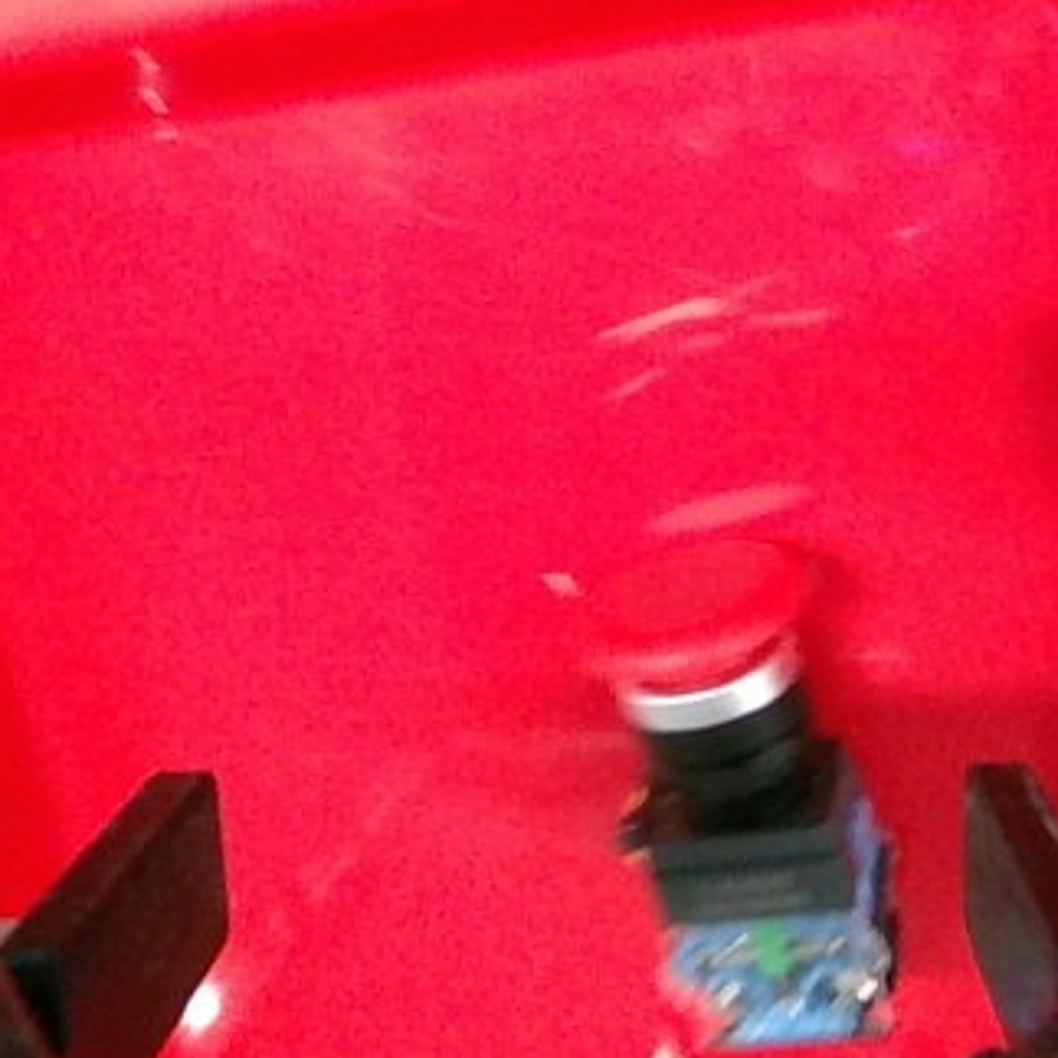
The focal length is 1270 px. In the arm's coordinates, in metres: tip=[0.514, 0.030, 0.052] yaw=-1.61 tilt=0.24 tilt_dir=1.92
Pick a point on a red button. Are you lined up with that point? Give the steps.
Red button: pixel (735, 768)
Spot straight below the gripper: (661, 730)
Gap right in the image ≈ 0.011 m
Gap up in the image ≈ -0.006 m
Image right, in the arm's axes = (cos(yaw), sin(yaw)) = (cos(-1.61), sin(-1.61)) = (-0.039, -0.999)
Image up, in the arm's axes = (-sin(yaw), cos(yaw)) = (0.999, -0.039)
Move = gap right × image right + gap up × image up = 0.011 × (-0.039, -0.999) + (-0.006) × (0.999, -0.039) = (-0.006, -0.011) m
New position = tip + move = (0.514, 0.030) + (-0.006, -0.011) = (0.508, 0.019) m
Length of the move = √((-0.006)² + (-0.011)²) = 0.013 m
Lined up (within 0.02 m)? 0.013 < 0.02, so yes
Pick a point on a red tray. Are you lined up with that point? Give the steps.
Red tray: pixel (276, 325)
Spot straight below the gripper: (661, 730)
Gap right in the image ≈ -0.075 m
Gap up in the image ≈ 0.059 m
Image right, in the arm's axes = (cos(yaw), sin(yaw)) = (cos(-1.61), sin(-1.61)) = (-0.039, -0.999)
Image up, in the arm's axes = (-sin(yaw), cos(yaw)) = (0.999, -0.039)
Move = gap right × image right + gap up × image up = -0.075 × (-0.039, -0.999) + 0.059 × (0.999, -0.039) = (0.062, 0.073) m
New position = tip + move = (0.514, 0.030) + (0.062, 0.073) = (0.576, 0.103) m
Length of the move = √(0.062² + 0.073²) = 0.096 m
Lined up (within 0.02 m)? 0.096 ≥ 0.02, so no
